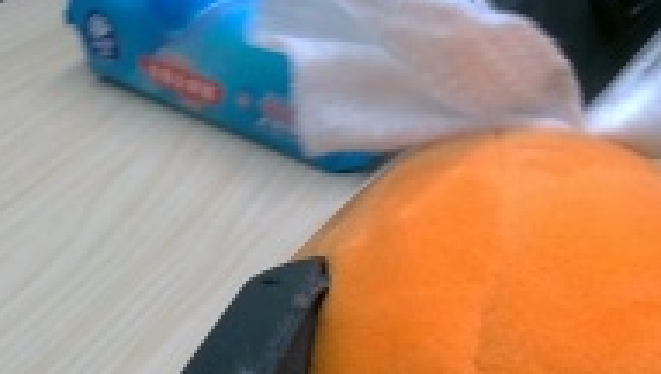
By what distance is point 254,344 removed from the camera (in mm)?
78

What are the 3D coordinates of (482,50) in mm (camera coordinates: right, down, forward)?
(24, -21, 118)

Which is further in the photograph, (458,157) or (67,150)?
(67,150)

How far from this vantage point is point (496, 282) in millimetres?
84

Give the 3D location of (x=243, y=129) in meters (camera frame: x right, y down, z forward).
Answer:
(-0.039, -0.026, 0.366)

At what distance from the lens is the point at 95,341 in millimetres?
279

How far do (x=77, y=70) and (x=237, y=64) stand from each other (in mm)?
154

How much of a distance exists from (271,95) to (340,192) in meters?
0.052

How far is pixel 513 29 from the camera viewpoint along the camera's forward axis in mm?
116

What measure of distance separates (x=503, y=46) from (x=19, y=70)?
0.409 metres

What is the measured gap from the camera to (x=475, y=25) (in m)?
0.116

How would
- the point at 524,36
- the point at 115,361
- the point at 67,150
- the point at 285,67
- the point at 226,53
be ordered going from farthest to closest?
1. the point at 67,150
2. the point at 226,53
3. the point at 285,67
4. the point at 115,361
5. the point at 524,36

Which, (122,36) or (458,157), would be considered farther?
(122,36)

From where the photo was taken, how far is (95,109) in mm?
423

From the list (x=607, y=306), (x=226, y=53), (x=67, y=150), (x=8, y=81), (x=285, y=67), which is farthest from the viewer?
(x=8, y=81)

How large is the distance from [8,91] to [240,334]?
1.343 ft

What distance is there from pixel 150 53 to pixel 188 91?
28 mm

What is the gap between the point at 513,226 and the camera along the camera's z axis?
0.088m

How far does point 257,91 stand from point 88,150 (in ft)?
0.321

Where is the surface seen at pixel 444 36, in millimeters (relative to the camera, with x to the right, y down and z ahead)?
(18, -23, 117)

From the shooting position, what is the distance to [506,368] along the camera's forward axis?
3.11 inches

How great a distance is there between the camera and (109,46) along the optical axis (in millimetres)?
415

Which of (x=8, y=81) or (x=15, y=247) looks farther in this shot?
(x=8, y=81)
